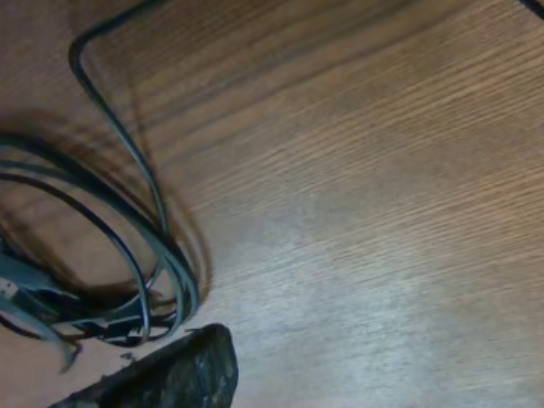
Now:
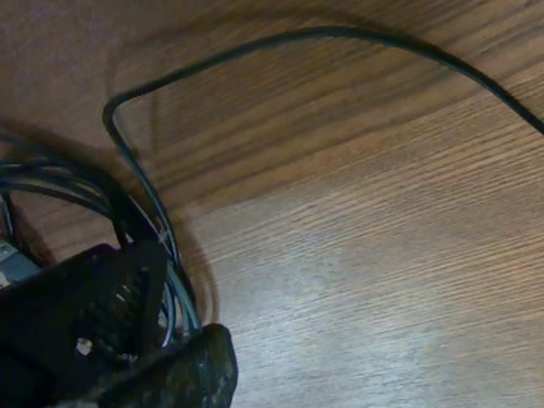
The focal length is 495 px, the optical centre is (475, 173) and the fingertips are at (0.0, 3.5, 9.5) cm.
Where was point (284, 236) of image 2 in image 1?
[255, 184]
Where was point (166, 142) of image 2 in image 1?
[124, 85]
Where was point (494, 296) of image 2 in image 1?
[476, 238]
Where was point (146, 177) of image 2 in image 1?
[117, 120]
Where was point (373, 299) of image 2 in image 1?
[351, 246]
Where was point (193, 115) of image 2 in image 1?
[146, 56]
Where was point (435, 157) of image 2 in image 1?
[406, 91]
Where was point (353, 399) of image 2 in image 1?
[338, 350]
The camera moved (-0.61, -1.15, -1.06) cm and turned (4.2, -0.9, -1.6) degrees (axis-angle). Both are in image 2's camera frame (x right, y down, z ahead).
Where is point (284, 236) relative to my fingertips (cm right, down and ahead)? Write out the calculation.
Same point in image 1: (255, 184)
Lens distortion: small
Without the rotation = (255, 184) rotated by (-4.2, 0.9, 1.6) degrees = (263, 214)
Shift in y = 214 - 236 = -22 px
Pixels from centre = 214 - 173 = 41 px
Depth = (focal length * move down - pixels from centre * move ahead) / shift = (495 * (-1.15) - 41 * (-1.06)) / (-22) = (-569.25 - (-43.46)) / (-22) = -525.79 / (-22) = 23.9 cm
Right of the camera = (x - centre x) * depth / focal length = (284 - 475) * 23.9 / 495 = -9.2 cm
Down from the camera = (y - centre y) * depth / focal length = (236 - 173) * 23.9 / 495 = 3.0 cm
From the fingertips = (right, down, depth) - fingertips = (-9.2, 3.0, 23.9) - (0.0, 3.5, 9.5) = (-9.2, -0.5, 14.4) cm
Would the fingertips close on that exact spot? no
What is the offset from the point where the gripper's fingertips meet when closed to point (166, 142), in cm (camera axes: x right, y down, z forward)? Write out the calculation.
Same point in image 1: (124, 85)
Lens distortion: small
Without the rotation = (124, 85) rotated by (-4.2, 0.9, 1.6) degrees = (141, 113)
Shift in y = 113 - 142 = -29 px
Pixels from centre = 113 - 173 = -60 px
Depth = (focal length * move down - pixels from centre * move ahead) / shift = (495 * (-1.15) - (-60) * (-1.06)) / (-29) = (-569.25 - 63.6) / (-29) = -632.85 / (-29) = 21.8 cm
Right of the camera: about -13.8 cm
Down from the camera: about -1.4 cm
From the fingertips = (right, down, depth) - fingertips = (-13.8, -1.4, 21.8) - (0.0, 3.5, 9.5) = (-13.8, -4.9, 12.3) cm
Would the fingertips close on that exact spot? no
